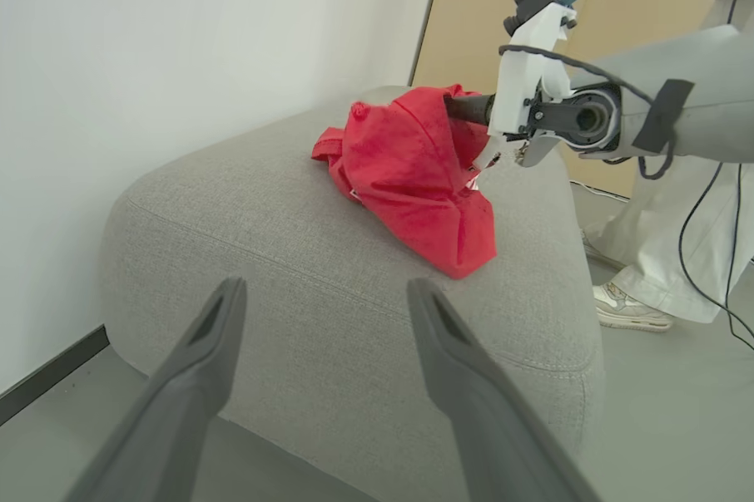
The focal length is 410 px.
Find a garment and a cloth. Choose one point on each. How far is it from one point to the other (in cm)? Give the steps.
Garment: at (637, 238), depth ≈ 87.2 cm
Cloth: at (399, 155), depth ≈ 35.6 cm
Difference across the image ≈ 61.4 cm
Depth difference = 87.2 − 35.6 = 51.6 cm
Distance = √(difference across the image² + depth difference²) = √(61.4² + 51.6²) = 80.2 cm
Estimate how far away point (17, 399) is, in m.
0.525
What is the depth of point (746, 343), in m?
0.980
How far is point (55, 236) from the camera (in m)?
0.499
